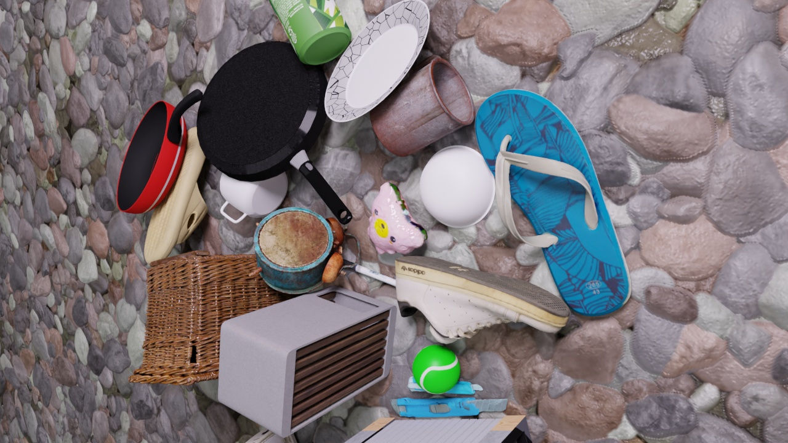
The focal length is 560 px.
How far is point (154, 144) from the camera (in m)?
0.929
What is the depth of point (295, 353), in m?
0.725
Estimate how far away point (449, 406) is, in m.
0.793
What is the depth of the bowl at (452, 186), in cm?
73.6
